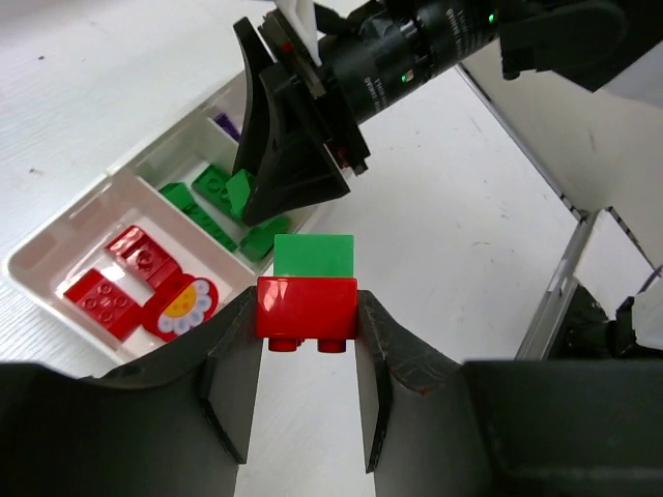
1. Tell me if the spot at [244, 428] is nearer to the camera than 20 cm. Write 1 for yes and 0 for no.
1
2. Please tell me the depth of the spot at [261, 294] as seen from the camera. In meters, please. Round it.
Around 0.13 m.
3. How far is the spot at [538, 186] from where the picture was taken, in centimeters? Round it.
Estimated at 69 cm.
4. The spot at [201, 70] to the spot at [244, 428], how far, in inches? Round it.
Just about 17 in.
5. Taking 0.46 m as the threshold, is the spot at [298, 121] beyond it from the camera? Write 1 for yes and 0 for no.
0
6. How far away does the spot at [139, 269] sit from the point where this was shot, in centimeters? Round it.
35 cm from the camera.
